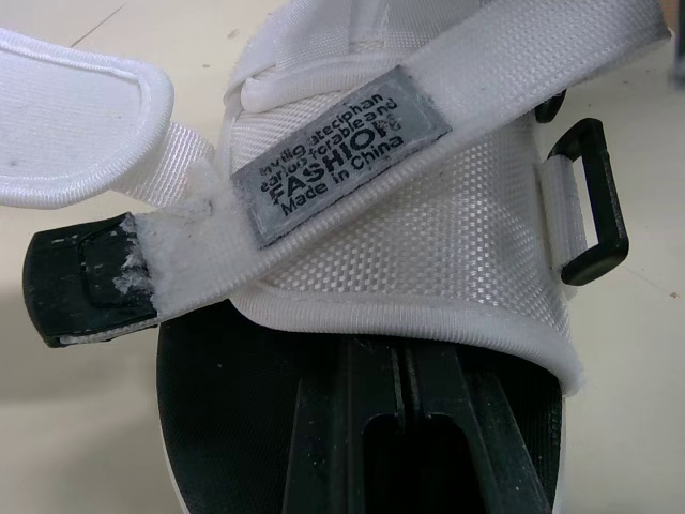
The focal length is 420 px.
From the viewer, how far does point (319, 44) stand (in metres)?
0.10

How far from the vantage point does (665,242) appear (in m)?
0.13

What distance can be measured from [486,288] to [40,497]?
11.0cm

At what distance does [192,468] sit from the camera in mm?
89

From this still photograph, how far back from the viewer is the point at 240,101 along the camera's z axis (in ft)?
0.35

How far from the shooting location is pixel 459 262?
0.07m

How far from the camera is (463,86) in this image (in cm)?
7.4

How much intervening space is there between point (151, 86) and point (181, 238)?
1.75 inches

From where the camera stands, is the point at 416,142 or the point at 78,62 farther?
the point at 78,62

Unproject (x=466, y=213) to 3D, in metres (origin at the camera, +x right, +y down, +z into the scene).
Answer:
(0.022, -0.008, 0.077)

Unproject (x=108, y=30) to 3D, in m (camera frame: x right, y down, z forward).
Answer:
(-0.156, -0.152, 0.277)

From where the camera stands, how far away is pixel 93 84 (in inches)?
3.78

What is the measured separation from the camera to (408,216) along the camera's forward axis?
2.92 inches

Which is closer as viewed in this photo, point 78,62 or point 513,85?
point 513,85

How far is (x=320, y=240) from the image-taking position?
0.07m

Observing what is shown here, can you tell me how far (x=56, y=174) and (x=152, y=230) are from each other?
29 millimetres

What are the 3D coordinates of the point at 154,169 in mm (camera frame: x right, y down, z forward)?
(-46, -22, 103)

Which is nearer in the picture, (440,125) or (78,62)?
(440,125)

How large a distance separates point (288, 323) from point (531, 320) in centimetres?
4.4
